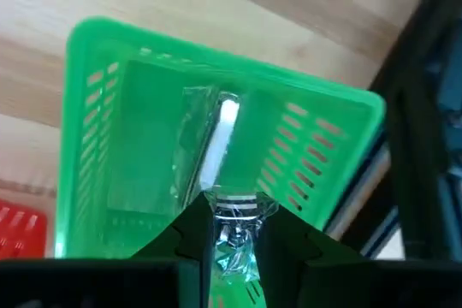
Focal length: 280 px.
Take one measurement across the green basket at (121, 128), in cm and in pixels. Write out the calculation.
Physical span ≈ 10.8 cm
Edges: (61, 136), (362, 154)
Span in the image = √((362 − 61)² + (154 − 136)²) = 302 px
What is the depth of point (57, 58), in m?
0.122
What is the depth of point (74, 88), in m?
0.075
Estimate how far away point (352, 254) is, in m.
0.060
